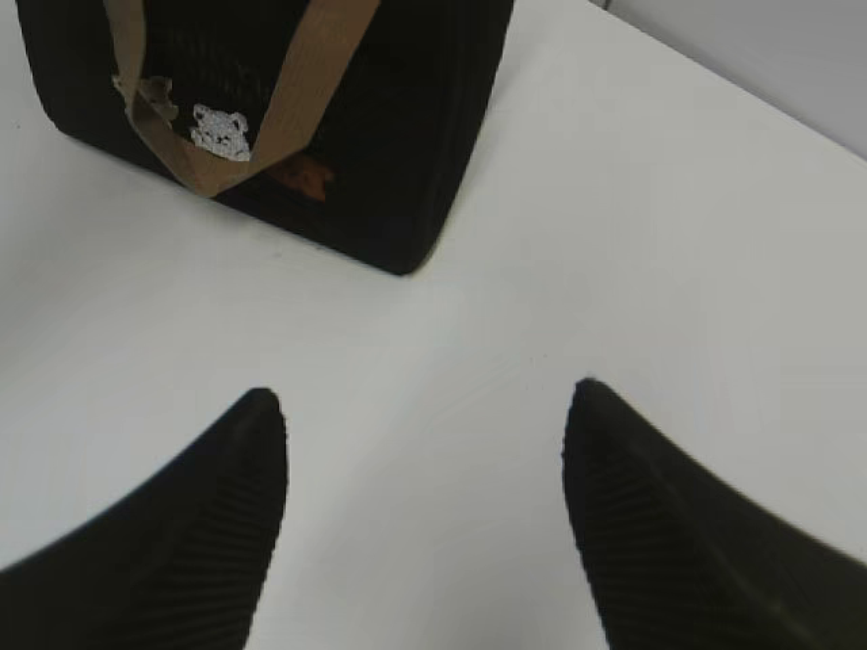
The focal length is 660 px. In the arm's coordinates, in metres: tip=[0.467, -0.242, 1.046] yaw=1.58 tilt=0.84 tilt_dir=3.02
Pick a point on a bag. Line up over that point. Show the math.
Bag: pixel (327, 115)
Where the gripper would land: (350, 540)
Error right in the picture: about -0.026 m
Error up in the picture: about 0.193 m
Picture right, in the arm's axes = (cos(yaw), sin(yaw)) = (cos(1.58), sin(1.58)) = (-0.009, 1.000)
Picture up, in the arm's axes = (-sin(yaw), cos(yaw)) = (-1.000, -0.009)
Move = error right * picture right + error up * picture up = -0.026 * (-0.009, 1.000) + 0.193 * (-1.000, -0.009) = (-0.193, -0.028) m
Target = tip + move = (0.467, -0.242) + (-0.193, -0.028) = (0.274, -0.270) m
Distance to move = sqrt((-0.193)^2 + (-0.028)^2) = 0.195 m
Lined up to begin with (within 0.02 m)? 0.195 >= 0.02, so no
